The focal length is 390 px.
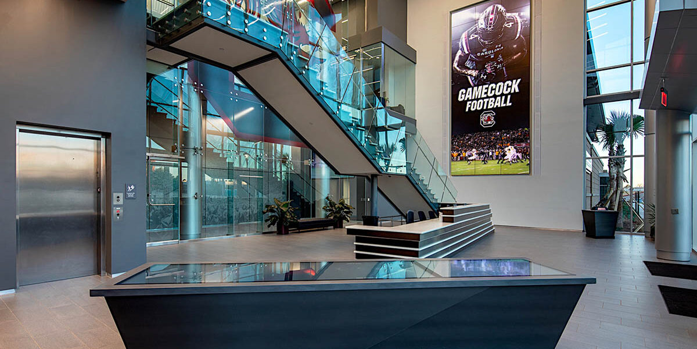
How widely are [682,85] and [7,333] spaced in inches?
368

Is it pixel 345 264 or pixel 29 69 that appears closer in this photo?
pixel 345 264

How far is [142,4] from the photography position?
6.50 metres

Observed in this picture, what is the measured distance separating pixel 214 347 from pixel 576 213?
13.8 meters

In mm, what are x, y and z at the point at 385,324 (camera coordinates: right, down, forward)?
(239, 971, 2492)

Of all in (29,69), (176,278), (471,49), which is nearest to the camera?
(176,278)

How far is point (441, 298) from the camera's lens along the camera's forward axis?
8.18ft

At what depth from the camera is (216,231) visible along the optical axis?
439 inches

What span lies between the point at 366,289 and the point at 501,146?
543 inches

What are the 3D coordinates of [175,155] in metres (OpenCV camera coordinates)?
(-4.59, -0.50, 10.23)

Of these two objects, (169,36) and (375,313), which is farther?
(169,36)

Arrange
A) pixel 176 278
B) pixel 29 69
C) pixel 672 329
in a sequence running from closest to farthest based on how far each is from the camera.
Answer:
pixel 176 278
pixel 672 329
pixel 29 69

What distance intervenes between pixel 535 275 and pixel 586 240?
9.85 meters

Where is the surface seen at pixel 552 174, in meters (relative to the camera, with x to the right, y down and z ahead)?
(7.24, -0.01, 13.66)

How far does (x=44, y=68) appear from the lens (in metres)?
5.36

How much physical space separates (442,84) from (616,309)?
12838 millimetres

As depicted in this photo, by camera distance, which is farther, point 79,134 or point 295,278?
point 79,134

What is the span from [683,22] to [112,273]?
26.5 ft

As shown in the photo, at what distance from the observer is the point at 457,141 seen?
621 inches

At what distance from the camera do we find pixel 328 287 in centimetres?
234

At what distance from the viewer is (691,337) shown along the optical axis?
147 inches

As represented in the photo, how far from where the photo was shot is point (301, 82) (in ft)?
25.3

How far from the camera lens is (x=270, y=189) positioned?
12.7 m
